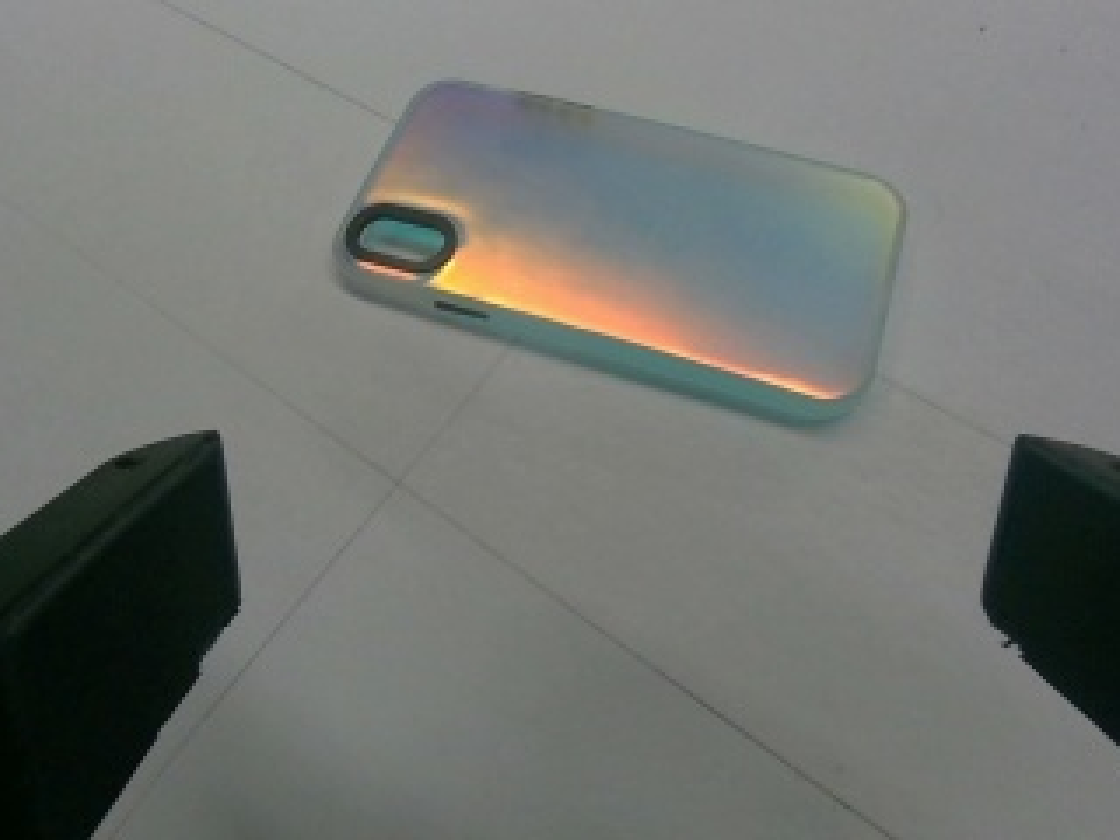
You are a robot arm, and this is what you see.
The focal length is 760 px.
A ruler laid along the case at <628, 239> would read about 148 mm.
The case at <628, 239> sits 213 mm from the camera.
